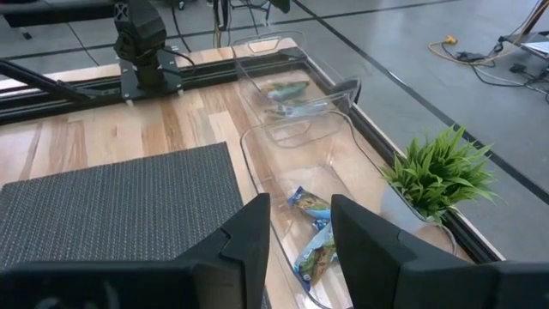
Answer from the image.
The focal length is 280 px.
Can you tell me the distance from the gripper's fingers to the plant (metres)?
0.27 m
